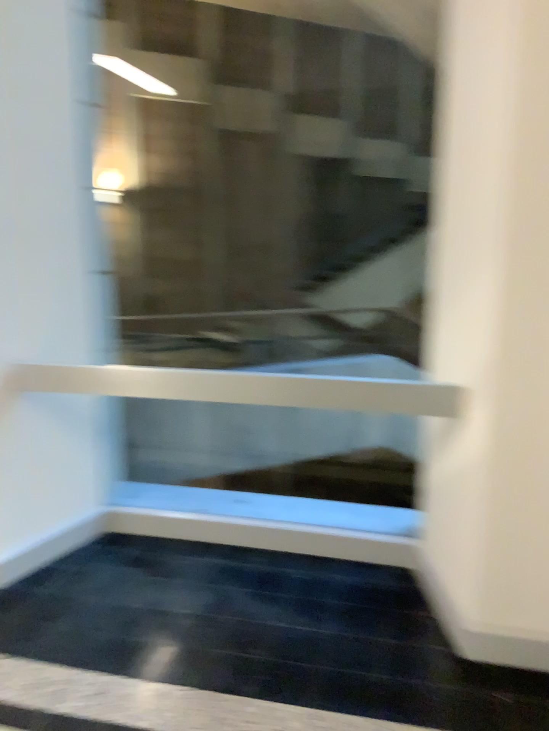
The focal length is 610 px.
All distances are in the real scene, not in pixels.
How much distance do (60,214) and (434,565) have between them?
2209 millimetres

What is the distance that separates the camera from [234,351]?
4832mm

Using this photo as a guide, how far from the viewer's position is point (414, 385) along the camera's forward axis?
7.56ft

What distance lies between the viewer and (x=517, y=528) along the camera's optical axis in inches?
83.7

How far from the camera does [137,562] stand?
2820 mm

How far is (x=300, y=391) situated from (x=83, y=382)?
0.93m

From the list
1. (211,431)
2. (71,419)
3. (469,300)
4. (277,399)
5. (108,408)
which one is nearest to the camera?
(469,300)

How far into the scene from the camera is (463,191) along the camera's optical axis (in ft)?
7.07

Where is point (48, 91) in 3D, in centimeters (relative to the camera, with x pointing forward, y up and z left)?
(262, 117, 98)

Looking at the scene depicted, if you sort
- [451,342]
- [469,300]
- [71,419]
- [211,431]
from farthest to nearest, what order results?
[211,431] → [71,419] → [451,342] → [469,300]

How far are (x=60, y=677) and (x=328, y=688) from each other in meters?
0.92

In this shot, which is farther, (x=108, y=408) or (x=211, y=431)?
(x=211, y=431)

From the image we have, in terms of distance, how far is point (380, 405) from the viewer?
2.32 metres

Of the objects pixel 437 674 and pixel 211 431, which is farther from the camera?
pixel 211 431

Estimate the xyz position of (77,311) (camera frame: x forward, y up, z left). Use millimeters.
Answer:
(3012, 257, 979)

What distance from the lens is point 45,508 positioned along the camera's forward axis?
2.83m

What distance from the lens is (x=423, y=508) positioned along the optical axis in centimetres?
298

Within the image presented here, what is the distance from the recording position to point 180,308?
458 cm

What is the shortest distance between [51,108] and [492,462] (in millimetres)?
2314

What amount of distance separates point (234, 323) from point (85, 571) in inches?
95.0

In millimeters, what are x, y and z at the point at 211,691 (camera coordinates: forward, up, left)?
(2016, -1083, 211)

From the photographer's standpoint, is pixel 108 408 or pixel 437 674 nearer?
pixel 437 674

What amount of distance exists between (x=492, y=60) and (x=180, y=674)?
7.41 ft
